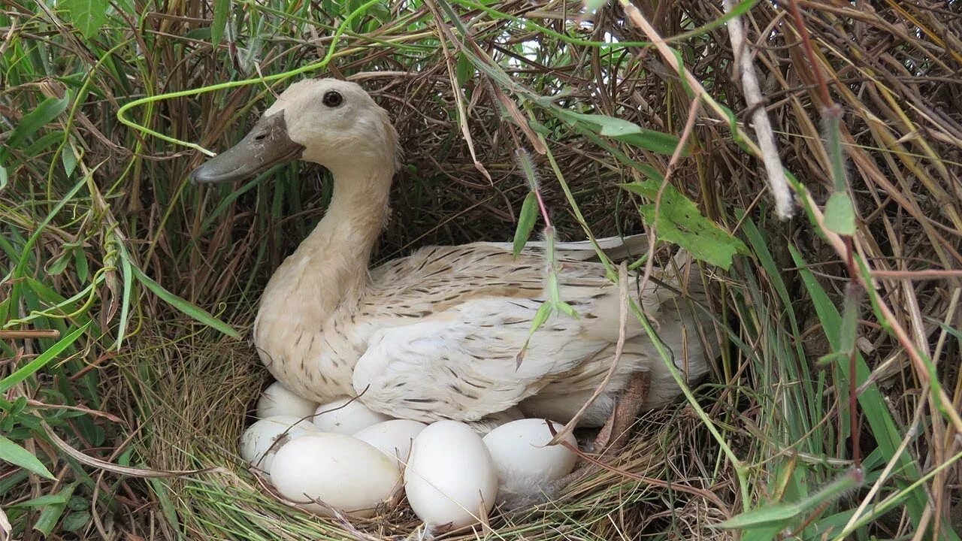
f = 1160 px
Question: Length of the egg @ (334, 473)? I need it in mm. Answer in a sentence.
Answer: It's about 67 millimeters long.

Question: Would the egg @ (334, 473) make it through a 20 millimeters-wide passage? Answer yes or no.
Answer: no

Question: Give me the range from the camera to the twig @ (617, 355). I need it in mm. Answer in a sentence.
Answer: It's roughly 461 millimeters from the lens.

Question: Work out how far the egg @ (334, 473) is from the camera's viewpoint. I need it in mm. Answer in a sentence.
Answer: It's 589 millimeters away.

